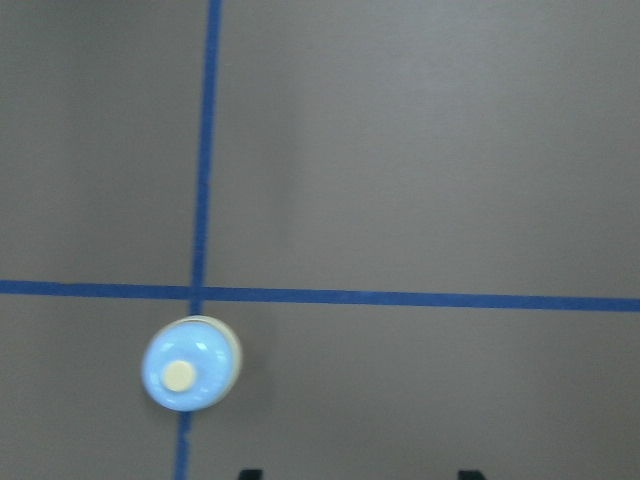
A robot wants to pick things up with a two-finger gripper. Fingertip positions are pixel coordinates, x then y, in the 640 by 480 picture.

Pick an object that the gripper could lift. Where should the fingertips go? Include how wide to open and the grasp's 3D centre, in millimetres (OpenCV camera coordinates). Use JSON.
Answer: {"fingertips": [[160, 314], [235, 399]], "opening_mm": 79, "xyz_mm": [-85, 82, 320]}

